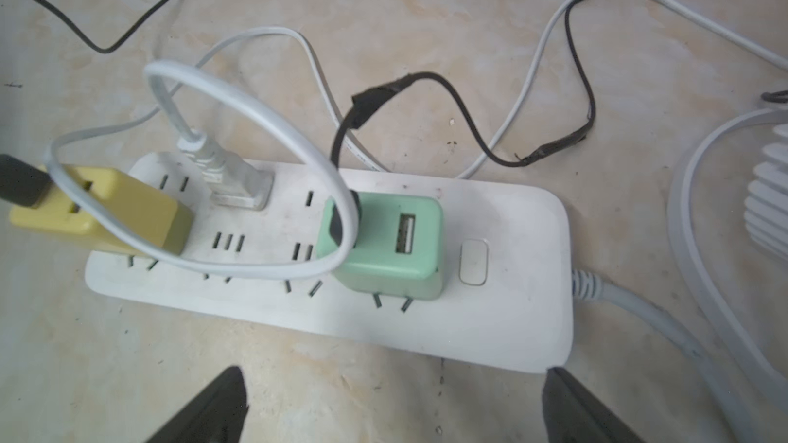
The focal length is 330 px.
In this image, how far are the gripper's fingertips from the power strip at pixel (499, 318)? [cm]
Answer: about 5.4 centimetres
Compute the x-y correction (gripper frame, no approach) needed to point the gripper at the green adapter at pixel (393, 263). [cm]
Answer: 0.2 centimetres to the left and 2.2 centimetres up
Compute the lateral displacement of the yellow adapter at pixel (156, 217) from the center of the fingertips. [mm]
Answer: 105 millimetres to the left
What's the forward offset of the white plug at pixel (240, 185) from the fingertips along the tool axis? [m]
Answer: about 0.068 metres
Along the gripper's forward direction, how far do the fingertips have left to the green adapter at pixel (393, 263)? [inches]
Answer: about 0.7 inches
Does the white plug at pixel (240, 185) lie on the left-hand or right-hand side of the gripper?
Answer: left
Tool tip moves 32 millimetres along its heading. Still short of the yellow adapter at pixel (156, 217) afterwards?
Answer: yes
